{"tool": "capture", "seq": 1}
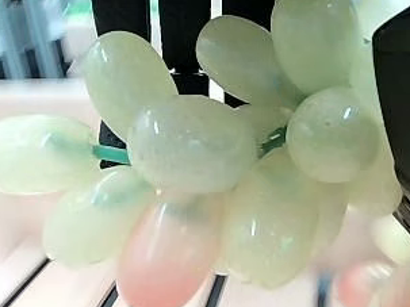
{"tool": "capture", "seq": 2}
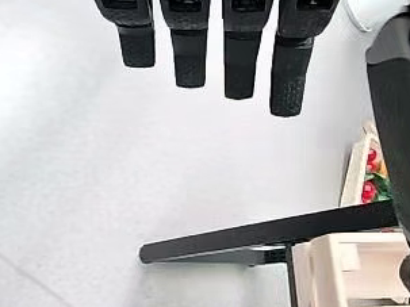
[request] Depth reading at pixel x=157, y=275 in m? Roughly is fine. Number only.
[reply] 0.74
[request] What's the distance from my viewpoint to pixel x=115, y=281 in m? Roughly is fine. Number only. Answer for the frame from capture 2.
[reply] 0.68
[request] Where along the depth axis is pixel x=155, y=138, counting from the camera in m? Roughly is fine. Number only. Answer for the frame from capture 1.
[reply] 0.09
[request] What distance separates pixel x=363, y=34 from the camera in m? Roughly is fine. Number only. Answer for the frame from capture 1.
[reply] 0.09
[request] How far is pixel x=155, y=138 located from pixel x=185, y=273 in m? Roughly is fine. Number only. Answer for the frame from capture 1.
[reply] 0.03
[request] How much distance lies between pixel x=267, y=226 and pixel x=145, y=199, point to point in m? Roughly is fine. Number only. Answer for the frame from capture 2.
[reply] 0.29
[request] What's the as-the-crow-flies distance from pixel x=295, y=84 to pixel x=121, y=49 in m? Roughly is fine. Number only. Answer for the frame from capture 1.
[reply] 0.04
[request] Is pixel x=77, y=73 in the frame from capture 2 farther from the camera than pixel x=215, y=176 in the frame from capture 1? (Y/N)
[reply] Y.
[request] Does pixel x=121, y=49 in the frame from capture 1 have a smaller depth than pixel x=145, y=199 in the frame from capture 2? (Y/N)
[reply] Y.
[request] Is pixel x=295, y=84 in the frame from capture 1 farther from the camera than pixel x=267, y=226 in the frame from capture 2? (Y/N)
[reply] N.
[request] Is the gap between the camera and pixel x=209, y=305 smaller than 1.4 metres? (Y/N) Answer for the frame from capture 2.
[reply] Y.
